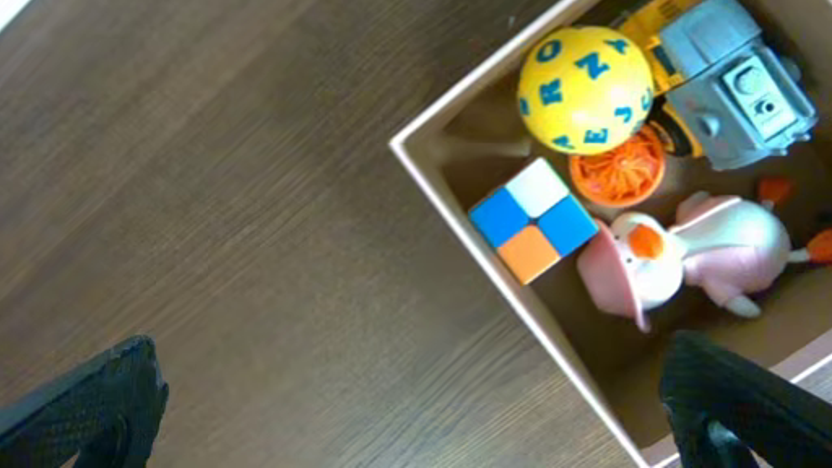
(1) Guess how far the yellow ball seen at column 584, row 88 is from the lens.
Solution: 244 millimeters from the camera.
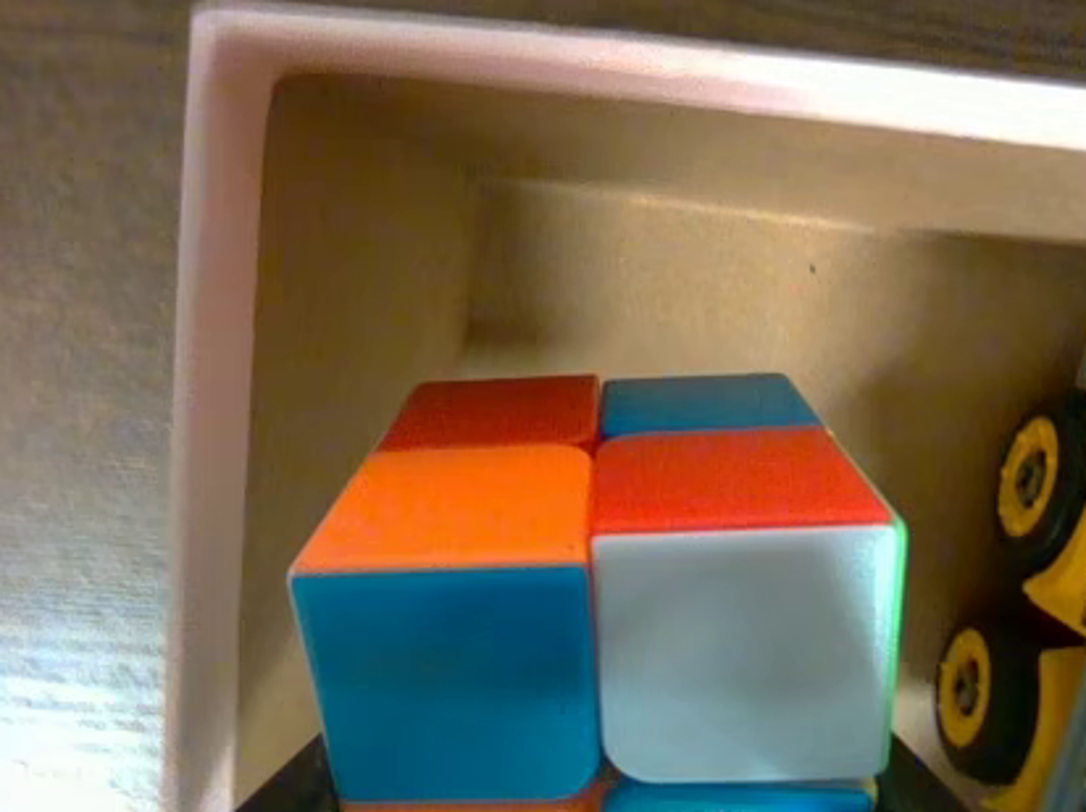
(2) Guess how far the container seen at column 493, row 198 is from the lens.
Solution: 177 millimeters from the camera.
